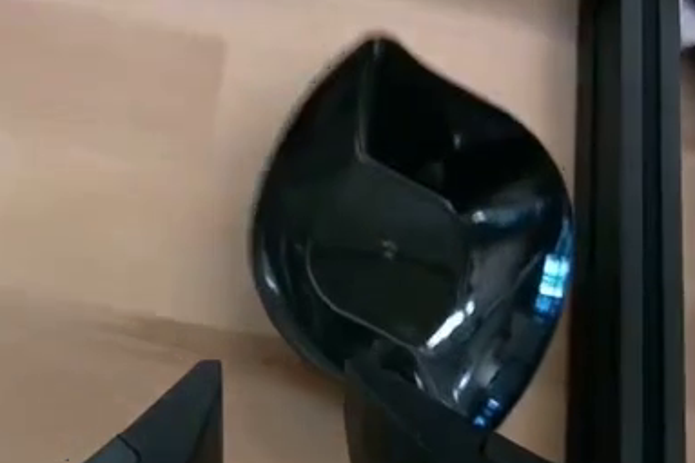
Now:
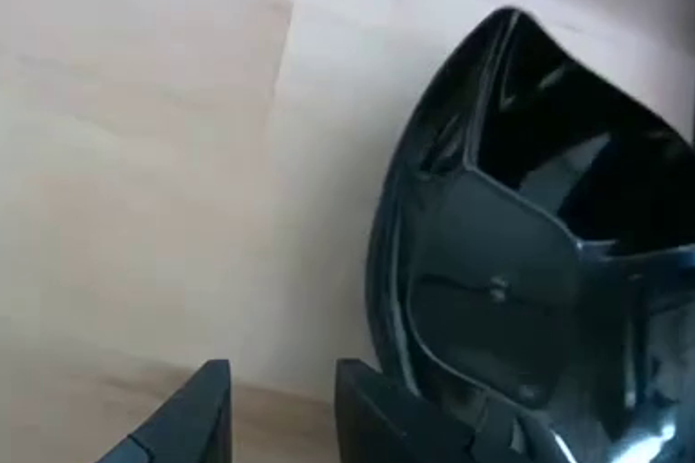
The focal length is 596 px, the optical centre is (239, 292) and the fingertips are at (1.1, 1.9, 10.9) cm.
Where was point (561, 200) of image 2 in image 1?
[439, 180]
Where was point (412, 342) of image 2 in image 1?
[315, 295]
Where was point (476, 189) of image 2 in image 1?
[364, 165]
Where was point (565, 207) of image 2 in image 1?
[443, 186]
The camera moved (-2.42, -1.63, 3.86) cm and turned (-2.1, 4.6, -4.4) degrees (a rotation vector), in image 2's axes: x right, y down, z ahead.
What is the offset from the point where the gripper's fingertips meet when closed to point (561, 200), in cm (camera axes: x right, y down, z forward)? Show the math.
In image 1: (439, 180)
Lens distortion: small
Without the rotation = (439, 180) rotated by (2.1, -4.6, 4.4) degrees = (397, 174)
Shift in x = 397 - 561 = -164 px
Pixels from centre = 397 - 239 = 158 px
Depth = (focal length · move right - pixels from centre · move ahead) / shift = (596 · (-2.42) - 158 · 3.86) / (-164) = (-1442.32 - 609.88) / (-164) = -2052.2 / (-164) = 12.5 cm
Right of the camera = (x - centre x) · depth / focal length = (561 - 239) · 12.5 / 596 = 6.8 cm
Down from the camera = (y - centre y) · depth / focal length = (200 - 292) · 12.5 / 596 = -1.9 cm
Offset = (right, down, depth) - fingertips = (6.8, -1.9, 12.5) - (1.1, 1.9, 10.9) = (5.7, -3.8, 1.6) cm
Would the fingertips close on that exact spot? no
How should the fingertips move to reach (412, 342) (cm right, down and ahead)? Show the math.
In image 1: (315, 295)
Lens distortion: small
Without the rotation = (315, 295) rotated by (2.1, -4.6, 4.4) degrees = (267, 277)
Shift in x = 267 - 412 = -145 px
Pixels from centre = 267 - 239 = 28 px
Depth = (focal length · move right - pixels from centre · move ahead) / shift = (596 · (-2.42) - 28 · 3.86) / (-145) = (-1442.32 - 108.08) / (-145) = -1550.4 / (-145) = 10.7 cm
Right of the camera = (x - centre x) · depth / focal length = (412 - 239) · 10.7 / 596 = 3.1 cm
Down from the camera = (y - centre y) · depth / focal length = (342 - 292) · 10.7 / 596 = 0.9 cm
Offset = (right, down, depth) - fingertips = (3.1, 0.9, 10.7) - (1.1, 1.9, 10.9) = (2.0, -1.0, -0.2) cm
Would the fingertips close on that exact spot? maybe
